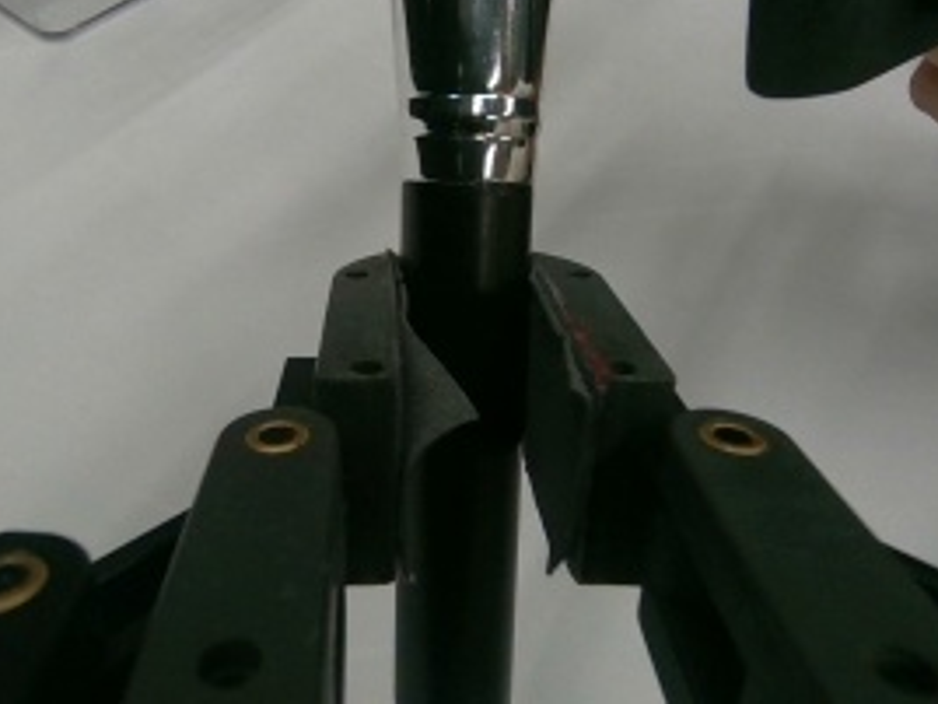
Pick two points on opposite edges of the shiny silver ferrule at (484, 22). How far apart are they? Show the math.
True span ~ 1.7 cm
Endpoints: (397, 22), (547, 22)
Apparent span = 547 - 397 = 150 px
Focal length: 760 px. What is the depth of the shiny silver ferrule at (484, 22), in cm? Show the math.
Depth = focal length * true span / apparent span = 760 * 1.7 / 150 = 8.6 cm
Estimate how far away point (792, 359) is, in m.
0.217
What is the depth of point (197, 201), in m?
0.225
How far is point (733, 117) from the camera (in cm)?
28.2
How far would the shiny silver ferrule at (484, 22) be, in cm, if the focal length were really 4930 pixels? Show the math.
Depth = focal length * true span / apparent span = 4930 * 1.7 / 150 = 55.9 cm
